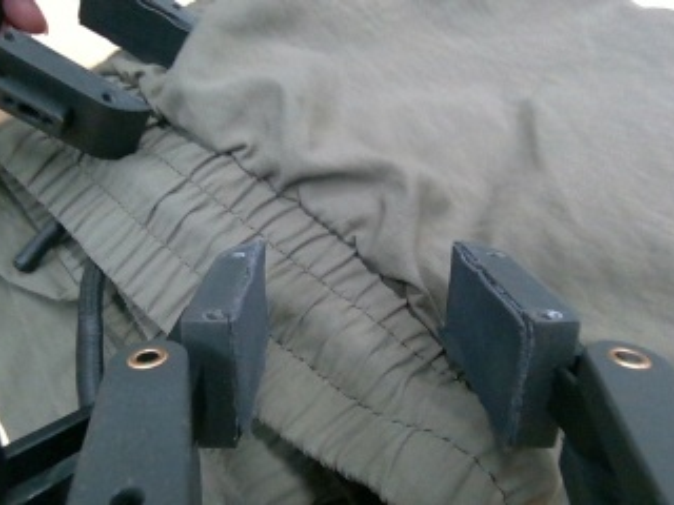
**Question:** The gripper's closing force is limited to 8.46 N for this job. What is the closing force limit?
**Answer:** The closing force limit is 8.46 N.

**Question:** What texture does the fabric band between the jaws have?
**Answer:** Gathered, with stitched lines

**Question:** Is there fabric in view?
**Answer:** Yes, there is fabric in view.

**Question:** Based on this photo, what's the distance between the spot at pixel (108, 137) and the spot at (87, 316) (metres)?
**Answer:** 0.053

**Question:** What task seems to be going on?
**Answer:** Grippers appear to be handling a piece of clothing.

